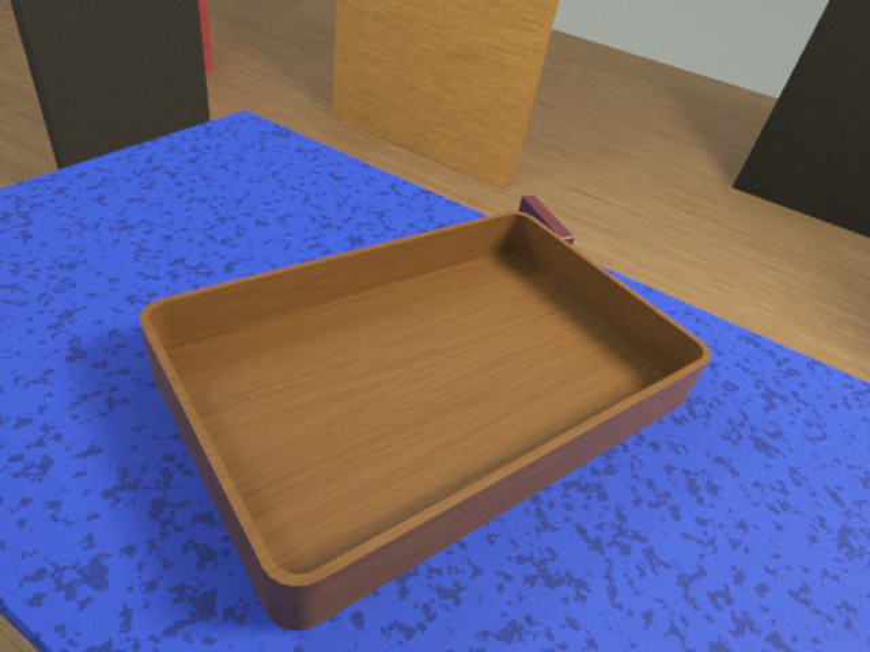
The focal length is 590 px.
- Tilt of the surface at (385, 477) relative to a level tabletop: 0°
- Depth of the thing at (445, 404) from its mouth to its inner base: 4.4 cm
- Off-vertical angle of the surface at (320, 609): 0°
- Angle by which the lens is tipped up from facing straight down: 50°
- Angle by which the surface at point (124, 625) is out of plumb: 90°
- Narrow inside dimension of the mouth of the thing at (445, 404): 22.4 cm
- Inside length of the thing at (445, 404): 35.0 cm
